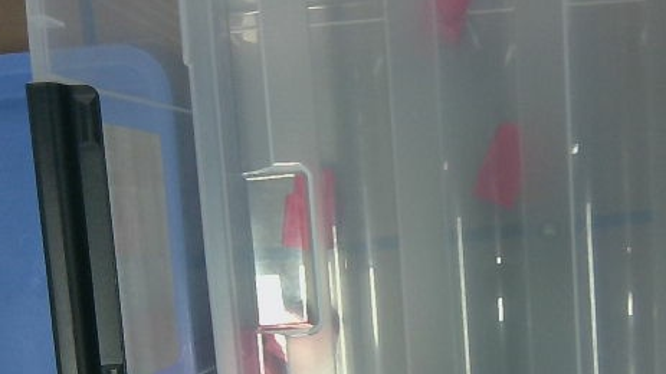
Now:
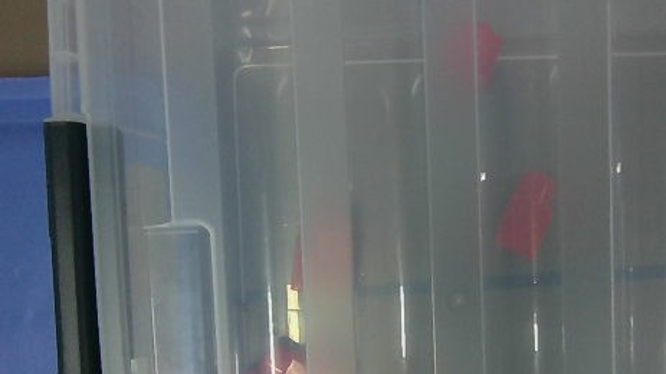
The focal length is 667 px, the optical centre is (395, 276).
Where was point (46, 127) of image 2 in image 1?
[28, 88]
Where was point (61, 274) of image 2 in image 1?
[44, 224]
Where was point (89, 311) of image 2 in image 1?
[72, 259]
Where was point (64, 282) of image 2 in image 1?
[47, 232]
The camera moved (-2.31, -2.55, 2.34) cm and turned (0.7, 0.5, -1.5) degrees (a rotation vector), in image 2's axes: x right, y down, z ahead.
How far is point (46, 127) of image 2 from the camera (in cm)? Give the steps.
In image 1: (28, 88)
Lens distortion: small
With the camera's turn undone = (28, 88) rotated by (-0.7, -0.5, 1.5) degrees = (27, 86)
Parallax in y = 86 - 127 = -41 px
Pixels from centre = 86 - 276 = -190 px
Depth = (focal length × move down - pixels from centre × move ahead) / parallax = (667 × (-2.55) - (-190) × 2.34) / (-41) = (-1700.85 - (-444.6)) / (-41) = -1256.25 / (-41) = 30.6 cm
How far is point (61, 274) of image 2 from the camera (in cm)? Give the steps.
In image 1: (44, 224)
Lens distortion: small
With the camera's turn undone = (44, 224) rotated by (-0.7, -0.5, 1.5) degrees = (38, 223)
Parallax in y = 223 - 274 = -51 px
Pixels from centre = 223 - 276 = -53 px
Depth = (focal length × move down - pixels from centre × move ahead) / parallax = (667 × (-2.55) - (-53) × 2.34) / (-51) = (-1700.85 - (-124.02)) / (-51) = -1576.83 / (-51) = 30.9 cm
